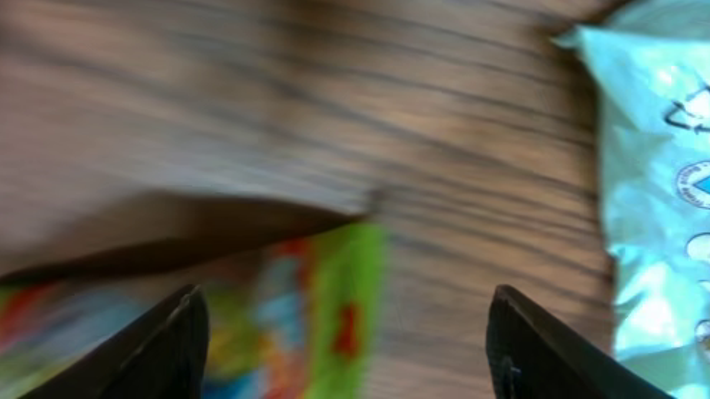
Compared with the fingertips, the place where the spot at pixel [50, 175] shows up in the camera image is higher.
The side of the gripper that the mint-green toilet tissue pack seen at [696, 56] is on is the right.
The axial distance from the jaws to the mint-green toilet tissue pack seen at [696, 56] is 3 centimeters.
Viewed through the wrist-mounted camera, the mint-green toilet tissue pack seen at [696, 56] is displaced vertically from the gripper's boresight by 5 centimeters up.
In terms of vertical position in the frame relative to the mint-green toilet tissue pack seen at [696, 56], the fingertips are further down.
